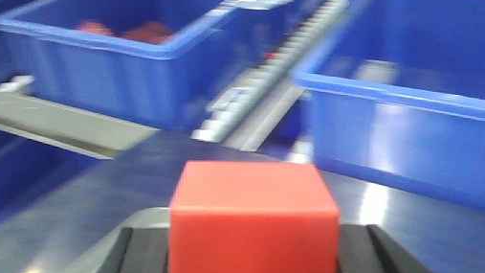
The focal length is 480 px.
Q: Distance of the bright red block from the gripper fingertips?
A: 0.9 inches
